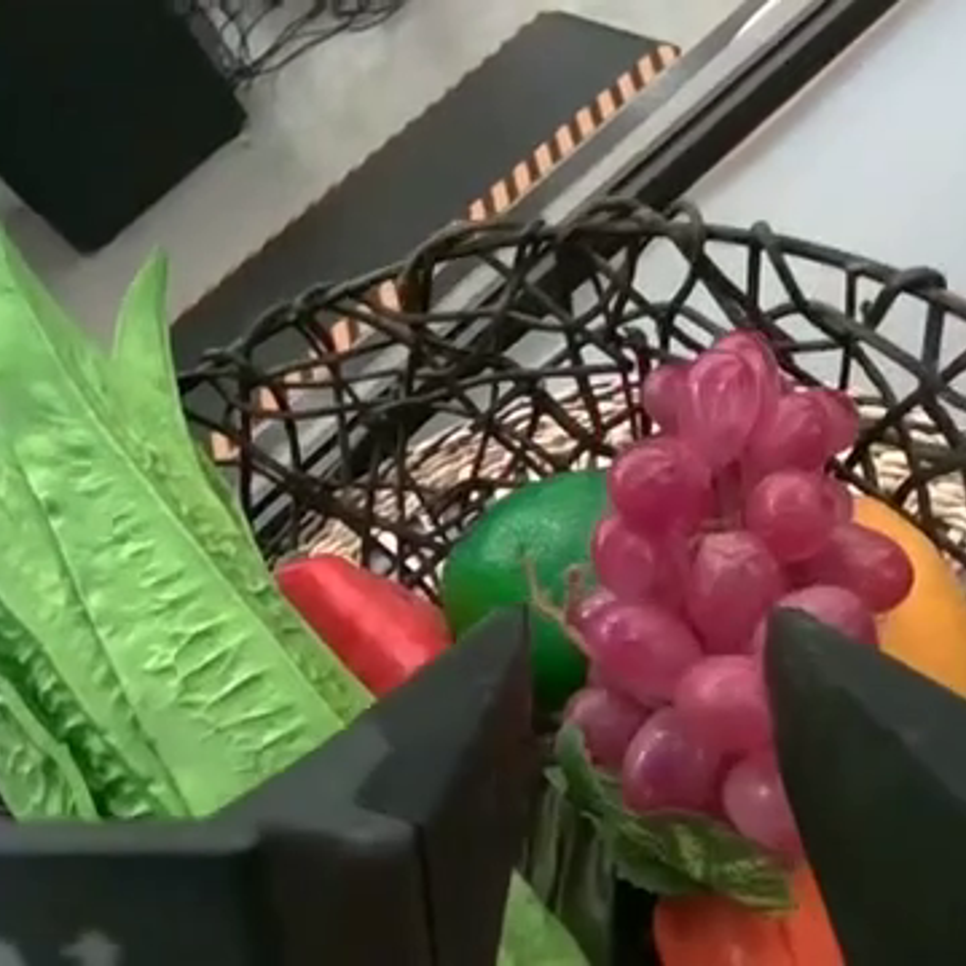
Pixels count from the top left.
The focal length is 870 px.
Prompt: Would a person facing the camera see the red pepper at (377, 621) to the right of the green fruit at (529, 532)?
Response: yes

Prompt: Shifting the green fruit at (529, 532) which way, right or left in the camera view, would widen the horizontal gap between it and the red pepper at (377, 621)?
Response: right

